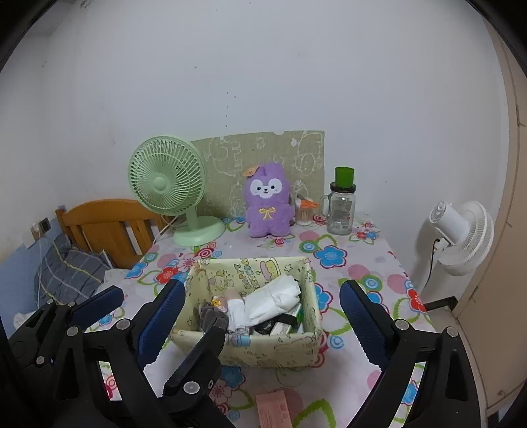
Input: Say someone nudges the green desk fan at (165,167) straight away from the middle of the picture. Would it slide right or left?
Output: left
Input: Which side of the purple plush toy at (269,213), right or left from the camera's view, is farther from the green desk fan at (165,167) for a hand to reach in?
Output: right
